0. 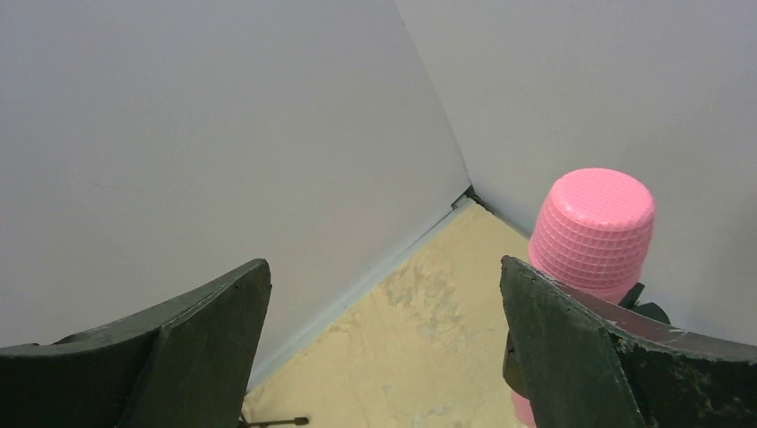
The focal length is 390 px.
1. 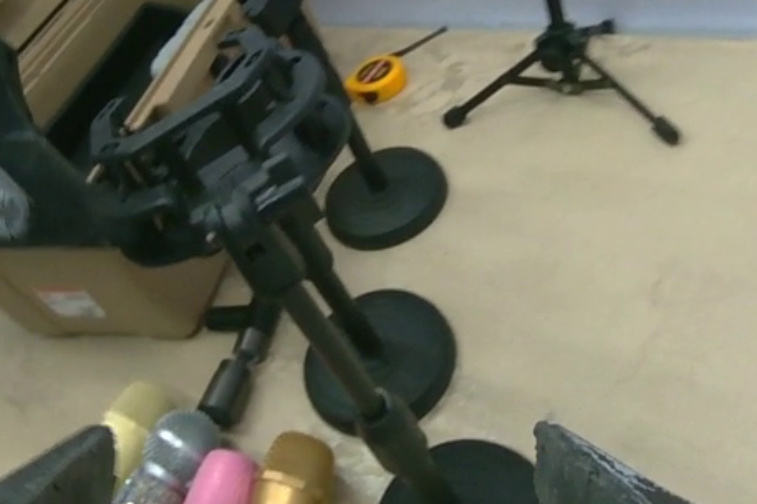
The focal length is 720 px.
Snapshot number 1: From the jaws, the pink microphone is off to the left as seen in the photo.
